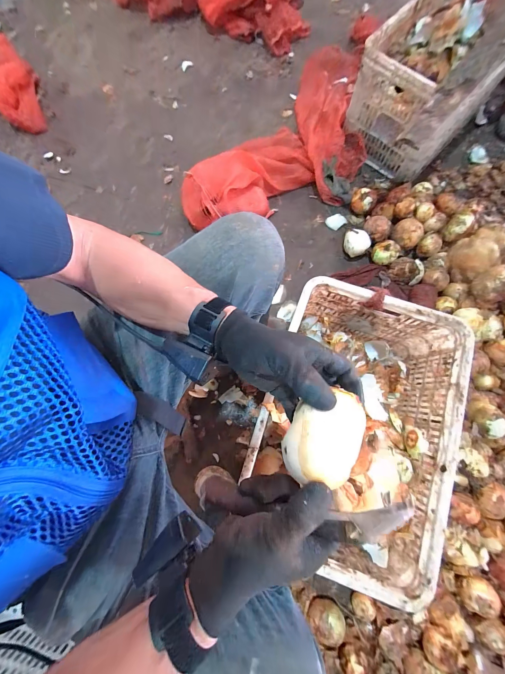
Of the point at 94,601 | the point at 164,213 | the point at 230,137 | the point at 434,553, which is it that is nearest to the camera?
the point at 94,601

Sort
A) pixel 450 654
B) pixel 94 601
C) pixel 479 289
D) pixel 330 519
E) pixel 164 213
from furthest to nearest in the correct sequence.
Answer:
pixel 164 213
pixel 479 289
pixel 450 654
pixel 94 601
pixel 330 519

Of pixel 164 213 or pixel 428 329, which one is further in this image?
pixel 164 213

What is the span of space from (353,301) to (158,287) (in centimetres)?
44.0

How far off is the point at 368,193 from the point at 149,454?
988mm

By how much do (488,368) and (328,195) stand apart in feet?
2.459

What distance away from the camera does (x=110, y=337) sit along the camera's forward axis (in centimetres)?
37.0

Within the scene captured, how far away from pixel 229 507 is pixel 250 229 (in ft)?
1.100

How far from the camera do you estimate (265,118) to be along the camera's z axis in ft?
3.539

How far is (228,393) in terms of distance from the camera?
0.777 meters

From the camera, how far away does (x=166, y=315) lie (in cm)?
29.9

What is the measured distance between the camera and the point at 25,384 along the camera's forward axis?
196 millimetres

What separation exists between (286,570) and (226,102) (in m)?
1.562

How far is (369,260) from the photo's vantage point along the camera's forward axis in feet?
2.823

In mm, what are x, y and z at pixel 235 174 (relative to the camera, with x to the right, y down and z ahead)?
(-52, -505, 778)

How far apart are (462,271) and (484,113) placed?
33.67 inches

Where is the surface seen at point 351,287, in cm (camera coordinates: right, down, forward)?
(21.2, -10.6, 53.4)

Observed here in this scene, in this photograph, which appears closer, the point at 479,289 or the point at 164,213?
the point at 479,289

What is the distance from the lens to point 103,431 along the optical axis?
0.913ft

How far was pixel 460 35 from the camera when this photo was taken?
77.9cm

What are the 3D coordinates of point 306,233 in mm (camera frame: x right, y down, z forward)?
(197, -379, 913)

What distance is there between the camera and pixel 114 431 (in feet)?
0.928

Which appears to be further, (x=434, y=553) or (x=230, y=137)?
(x=230, y=137)
